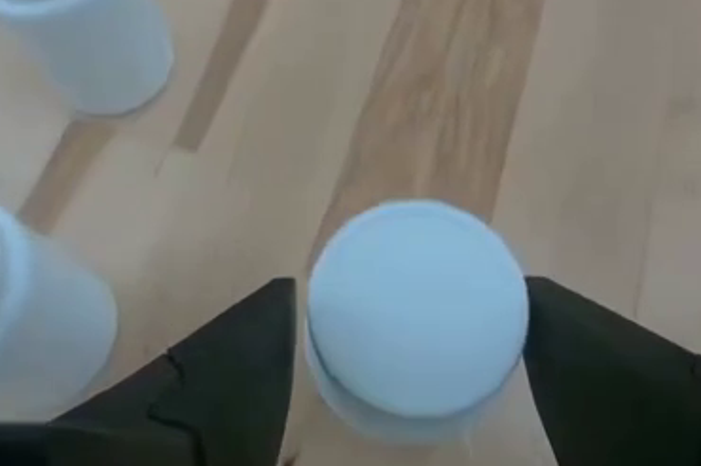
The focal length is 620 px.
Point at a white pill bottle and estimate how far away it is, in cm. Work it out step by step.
Pixel: (419, 315)
Opposite edges: (307, 321), (529, 321)
Size in the image = 529 − 307 = 222 px
True size ≈ 3.5 cm
Distance from the camera = focal length × true size / size in the image = 620 × 3.5 / 222 = 9.8 cm
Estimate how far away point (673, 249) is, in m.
0.17
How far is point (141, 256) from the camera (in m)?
0.18
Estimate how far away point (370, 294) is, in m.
0.10
